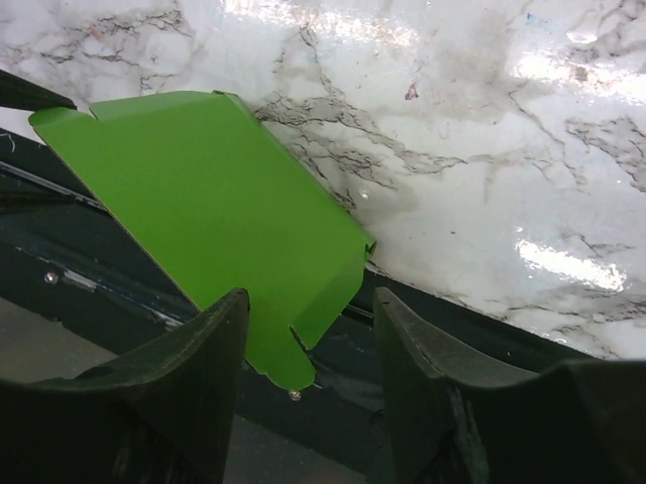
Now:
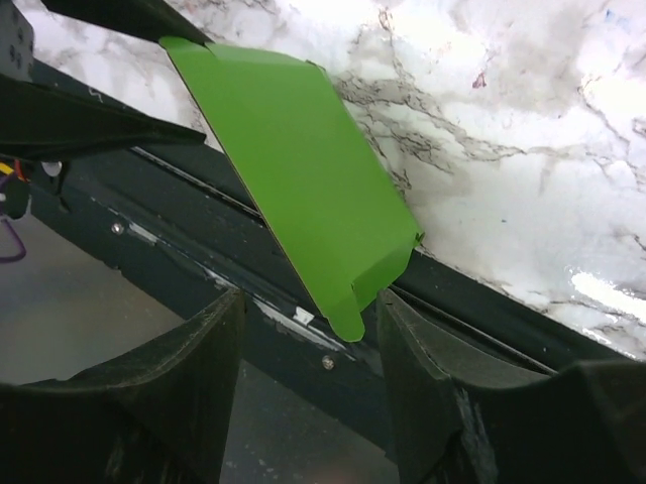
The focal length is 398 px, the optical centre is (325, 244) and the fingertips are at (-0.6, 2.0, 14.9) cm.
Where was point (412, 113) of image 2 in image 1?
[347, 130]
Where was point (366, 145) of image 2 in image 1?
[302, 169]
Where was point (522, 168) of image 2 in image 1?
[464, 178]
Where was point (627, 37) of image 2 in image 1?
[550, 39]
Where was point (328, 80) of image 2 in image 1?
[245, 108]
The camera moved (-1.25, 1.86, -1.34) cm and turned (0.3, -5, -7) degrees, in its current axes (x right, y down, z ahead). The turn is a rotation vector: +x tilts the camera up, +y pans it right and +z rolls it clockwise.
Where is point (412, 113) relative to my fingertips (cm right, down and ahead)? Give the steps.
Same point in image 1: (347, 130)
Lens distortion: small
Corrected for the turn = (347, 130) rotated by (-0.3, 5, 7) degrees = (396, 137)
Disparity in y = 137 - 113 = 24 px
Pixels from centre = 137 - 244 = -107 px
Depth = (focal length * move down - pixels from centre * move ahead) / disparity = (398 * 1.86 - (-107) * (-1.34)) / 24 = (740.28 - 143.38) / 24 = 596.9 / 24 = 24.9 cm
Right of the camera = (x - centre x) * depth / focal length = (412 - 325) * 24.9 / 398 = 5.4 cm
Down from the camera = (y - centre y) * depth / focal length = (113 - 244) * 24.9 / 398 = -8.2 cm
Offset = (right, down, depth) - fingertips = (5.4, -8.2, 24.9) - (-0.6, 2.0, 14.9) = (6.0, -10.2, 10.0) cm
If I closed now, would that point be between the fingertips? no
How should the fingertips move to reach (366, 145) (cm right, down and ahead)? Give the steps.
Same point in image 1: (302, 169)
Lens distortion: small
Corrected for the turn = (302, 169) rotated by (-0.3, 5, 7) degrees = (346, 171)
Disparity in y = 171 - 145 = 26 px
Pixels from centre = 171 - 244 = -73 px
Depth = (focal length * move down - pixels from centre * move ahead) / disparity = (398 * 1.86 - (-73) * (-1.34)) / 26 = (740.28 - 97.82) / 26 = 642.46 / 26 = 24.7 cm
Right of the camera = (x - centre x) * depth / focal length = (366 - 325) * 24.7 / 398 = 2.5 cm
Down from the camera = (y - centre y) * depth / focal length = (145 - 244) * 24.7 / 398 = -6.1 cm
Offset = (right, down, depth) - fingertips = (2.5, -6.1, 24.7) - (-0.6, 2.0, 14.9) = (3.1, -8.1, 9.8) cm
If I closed now, would that point be between the fingertips? no
